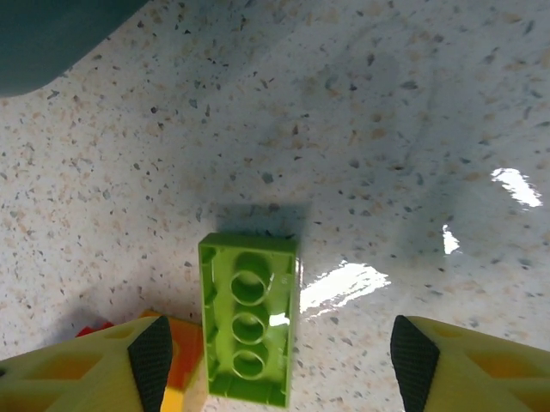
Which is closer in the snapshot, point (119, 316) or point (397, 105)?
point (397, 105)

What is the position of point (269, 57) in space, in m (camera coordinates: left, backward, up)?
(0.002, -0.100, 0.045)

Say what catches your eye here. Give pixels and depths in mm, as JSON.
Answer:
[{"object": "lime green brick", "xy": [249, 330], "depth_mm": 118}]

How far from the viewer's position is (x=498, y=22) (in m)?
0.09

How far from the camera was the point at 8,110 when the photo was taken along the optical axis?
0.12 metres

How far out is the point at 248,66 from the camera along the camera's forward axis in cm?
10.1

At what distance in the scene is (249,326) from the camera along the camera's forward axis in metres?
0.12

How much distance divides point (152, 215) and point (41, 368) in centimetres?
6.5

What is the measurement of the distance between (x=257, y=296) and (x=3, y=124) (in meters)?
0.11

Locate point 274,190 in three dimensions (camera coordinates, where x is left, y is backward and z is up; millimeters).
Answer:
(1, -112, 6)

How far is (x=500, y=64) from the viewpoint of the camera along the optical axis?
8.9cm

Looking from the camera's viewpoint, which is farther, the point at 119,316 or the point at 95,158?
the point at 119,316

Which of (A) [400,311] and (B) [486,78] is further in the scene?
(A) [400,311]

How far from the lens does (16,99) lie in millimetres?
119

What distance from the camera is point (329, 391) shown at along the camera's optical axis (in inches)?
5.23

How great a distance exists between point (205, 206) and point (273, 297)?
0.04m

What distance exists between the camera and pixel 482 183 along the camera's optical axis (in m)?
0.10

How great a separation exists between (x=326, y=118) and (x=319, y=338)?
80 mm
